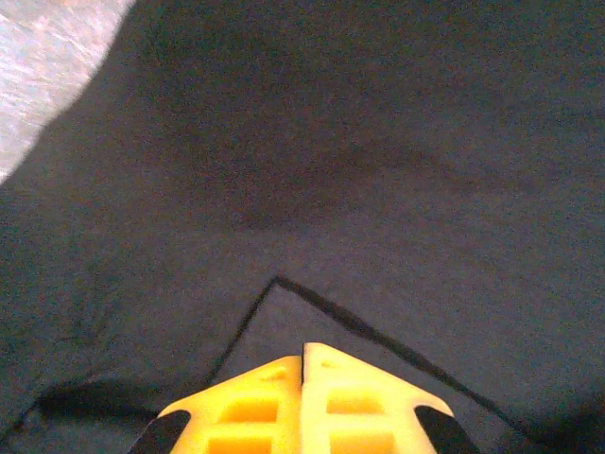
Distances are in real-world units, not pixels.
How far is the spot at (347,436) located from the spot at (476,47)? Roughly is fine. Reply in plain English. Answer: Straight-line distance, the spot at (347,436) to the spot at (476,47): 5 in.
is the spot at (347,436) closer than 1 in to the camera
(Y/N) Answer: N.
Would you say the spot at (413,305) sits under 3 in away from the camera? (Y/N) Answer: N.
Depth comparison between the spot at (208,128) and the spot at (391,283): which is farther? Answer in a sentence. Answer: Comparing how far the spot at (208,128) and the spot at (391,283) are from the camera, the farther is the spot at (391,283).
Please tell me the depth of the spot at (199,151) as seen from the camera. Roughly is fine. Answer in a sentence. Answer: Seen from the camera, the spot at (199,151) lies at a depth of 5 in.
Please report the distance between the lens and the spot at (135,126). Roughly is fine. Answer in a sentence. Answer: The camera is separated from the spot at (135,126) by 5 in.
